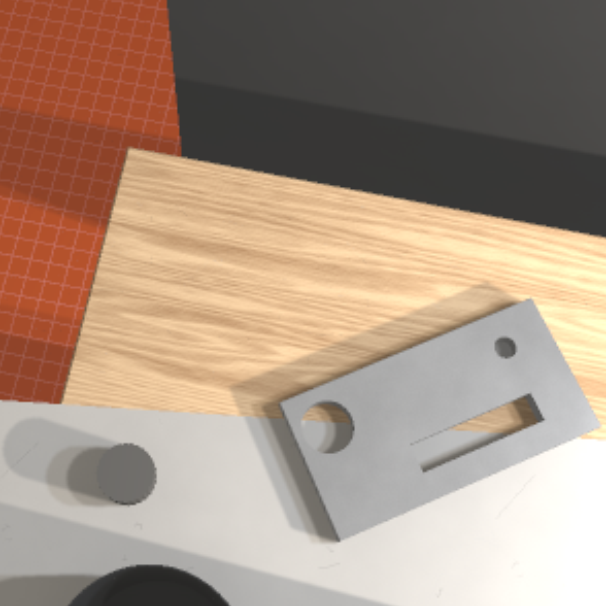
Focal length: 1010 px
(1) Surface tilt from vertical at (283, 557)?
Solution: 90 deg
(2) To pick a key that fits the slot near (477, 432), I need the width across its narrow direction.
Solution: 2.0 centimeters
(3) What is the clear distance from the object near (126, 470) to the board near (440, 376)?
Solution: 9.1 centimeters
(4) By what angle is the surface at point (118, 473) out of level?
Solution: 0 deg
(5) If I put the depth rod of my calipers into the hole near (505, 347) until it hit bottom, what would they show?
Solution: 1.2 centimeters
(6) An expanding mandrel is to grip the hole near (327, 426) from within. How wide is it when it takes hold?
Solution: 3.5 centimeters
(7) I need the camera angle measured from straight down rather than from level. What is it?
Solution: 16 deg
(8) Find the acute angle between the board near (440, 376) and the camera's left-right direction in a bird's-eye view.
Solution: 24 deg
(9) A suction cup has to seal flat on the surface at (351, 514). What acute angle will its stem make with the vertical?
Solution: 0 deg
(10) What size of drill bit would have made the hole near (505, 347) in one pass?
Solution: 1.5 centimeters
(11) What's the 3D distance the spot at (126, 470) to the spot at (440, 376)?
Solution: 21.6 centimeters
